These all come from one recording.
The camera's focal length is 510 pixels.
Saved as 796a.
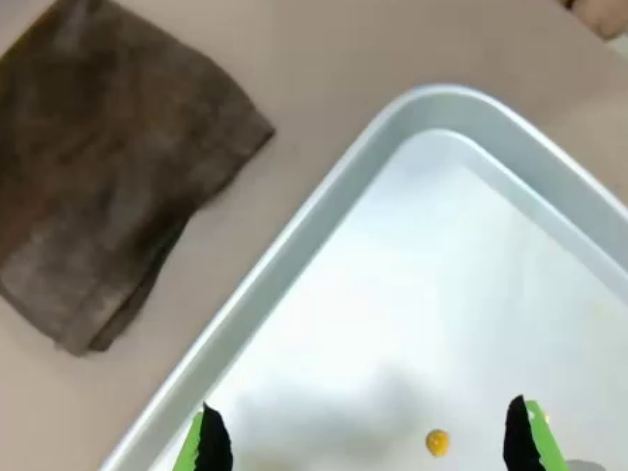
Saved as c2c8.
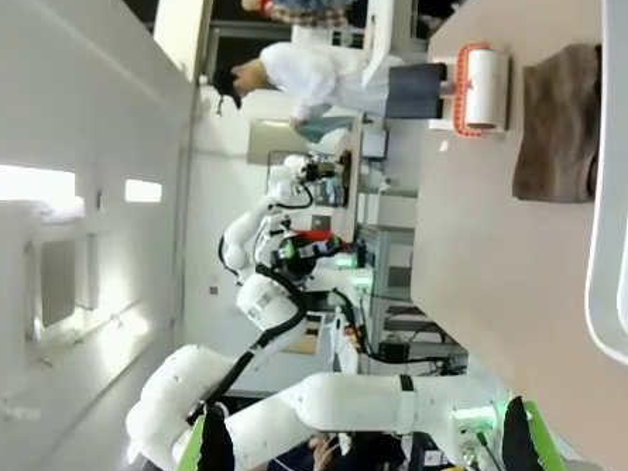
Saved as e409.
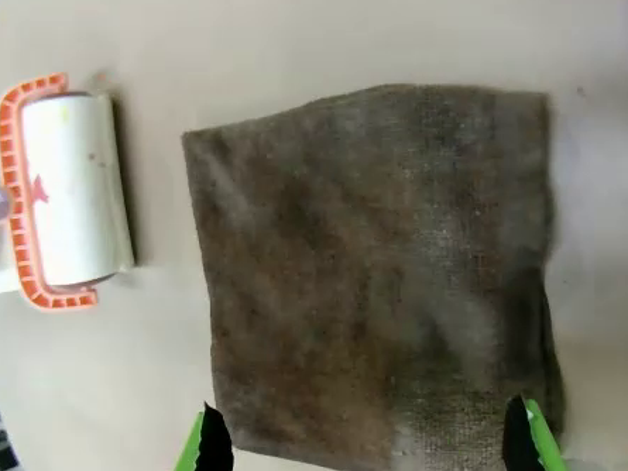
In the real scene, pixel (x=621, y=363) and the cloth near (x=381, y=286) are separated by 9 centimeters, point to point.
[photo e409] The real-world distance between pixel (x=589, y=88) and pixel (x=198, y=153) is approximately 17 centimeters.
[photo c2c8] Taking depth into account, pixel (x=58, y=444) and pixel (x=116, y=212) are 187 centimeters apart.
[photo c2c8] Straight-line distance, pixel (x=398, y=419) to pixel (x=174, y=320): 477 centimeters.
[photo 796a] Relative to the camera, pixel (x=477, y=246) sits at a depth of 26 centimeters.
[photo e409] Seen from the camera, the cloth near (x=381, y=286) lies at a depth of 19 centimeters.
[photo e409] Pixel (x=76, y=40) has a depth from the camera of 31 centimeters.
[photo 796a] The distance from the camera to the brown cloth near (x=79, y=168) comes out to 24 centimeters.
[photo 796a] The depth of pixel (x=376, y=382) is 24 centimeters.
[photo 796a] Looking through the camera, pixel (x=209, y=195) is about 25 centimeters away.
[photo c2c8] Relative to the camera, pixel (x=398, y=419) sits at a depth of 91 centimeters.
